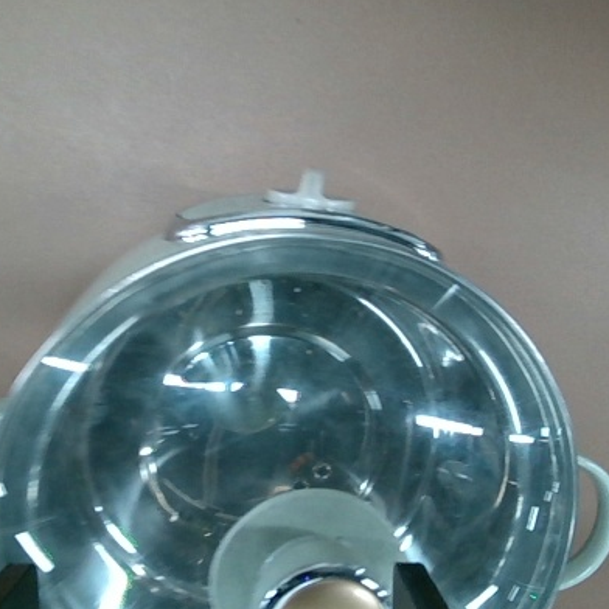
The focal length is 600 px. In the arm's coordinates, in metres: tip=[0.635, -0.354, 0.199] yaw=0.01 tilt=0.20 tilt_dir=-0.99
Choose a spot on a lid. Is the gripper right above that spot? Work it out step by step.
Lid: pixel (227, 384)
Spot straight below the gripper: (204, 425)
Error right in the picture: about 0.011 m
Error up in the picture: about 0.019 m
Picture right, in the arm's axes = (cos(yaw), sin(yaw)) = (cos(0.01), sin(0.01)) = (1.000, 0.010)
Picture up, in the arm's axes = (-sin(yaw), cos(yaw)) = (-0.010, 1.000)
Move = error right * picture right + error up * picture up = 0.011 * (1.000, 0.010) + 0.019 * (-0.010, 1.000) = (0.011, 0.019) m
Target = tip + move = (0.635, -0.354) + (0.011, 0.019) = (0.646, -0.335) m
Length of the move = sqrt(0.011^2 + 0.019^2) = 0.022 m
Lined up (within 0.02 m)? 0.022 >= 0.02, so no
